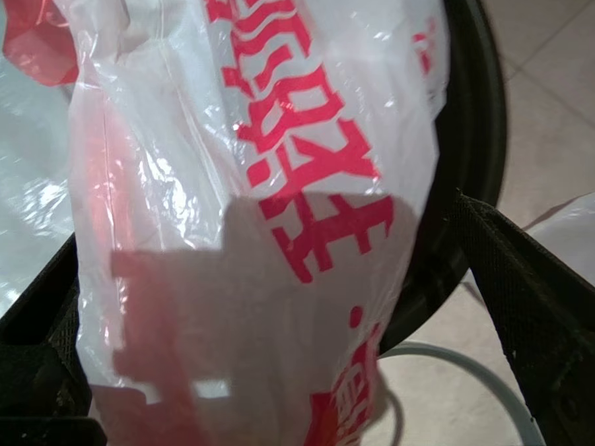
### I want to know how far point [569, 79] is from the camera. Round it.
0.56 m

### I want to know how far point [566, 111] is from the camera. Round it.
0.55 m

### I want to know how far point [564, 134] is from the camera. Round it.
0.54 m

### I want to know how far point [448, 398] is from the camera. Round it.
0.47 m

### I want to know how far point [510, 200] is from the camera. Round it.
0.52 m

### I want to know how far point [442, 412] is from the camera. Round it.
0.46 m

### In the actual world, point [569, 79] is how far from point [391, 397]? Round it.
0.44 m

